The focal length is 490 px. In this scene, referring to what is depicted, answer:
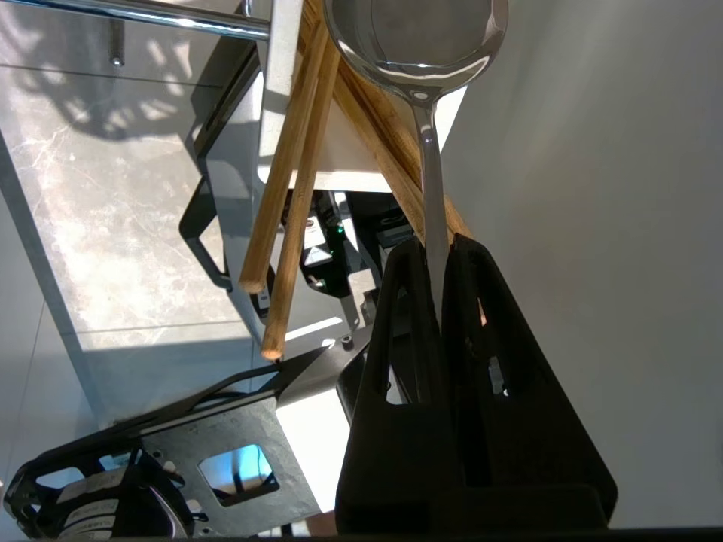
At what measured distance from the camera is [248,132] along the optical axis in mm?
586

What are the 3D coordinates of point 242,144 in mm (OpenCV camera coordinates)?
(-139, -148, 591)

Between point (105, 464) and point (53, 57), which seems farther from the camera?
point (53, 57)

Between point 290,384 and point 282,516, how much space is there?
0.136m

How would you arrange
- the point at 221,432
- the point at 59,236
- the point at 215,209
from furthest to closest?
1. the point at 59,236
2. the point at 215,209
3. the point at 221,432

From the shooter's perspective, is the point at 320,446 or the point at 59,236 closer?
the point at 320,446

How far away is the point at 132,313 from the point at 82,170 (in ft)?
1.244

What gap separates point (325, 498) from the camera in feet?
1.470

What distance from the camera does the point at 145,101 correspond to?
2.556 ft

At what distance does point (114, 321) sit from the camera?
3.697 ft

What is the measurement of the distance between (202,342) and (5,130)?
2.055 ft

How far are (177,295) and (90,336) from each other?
0.227 metres

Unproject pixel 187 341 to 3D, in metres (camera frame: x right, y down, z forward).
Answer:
(-0.420, 0.172, 1.228)

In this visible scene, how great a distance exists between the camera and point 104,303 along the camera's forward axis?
1.082m

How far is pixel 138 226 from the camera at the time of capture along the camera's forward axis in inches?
37.46

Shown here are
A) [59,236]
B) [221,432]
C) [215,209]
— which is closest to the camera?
[221,432]

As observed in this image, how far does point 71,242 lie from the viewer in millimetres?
948

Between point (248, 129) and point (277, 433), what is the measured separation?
0.350 metres

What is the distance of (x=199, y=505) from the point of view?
1.430ft

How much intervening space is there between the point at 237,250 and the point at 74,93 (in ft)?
1.109

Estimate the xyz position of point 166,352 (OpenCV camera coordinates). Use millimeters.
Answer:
(-477, 202, 1247)

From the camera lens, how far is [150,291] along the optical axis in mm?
1082

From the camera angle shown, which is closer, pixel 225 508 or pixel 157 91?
pixel 225 508
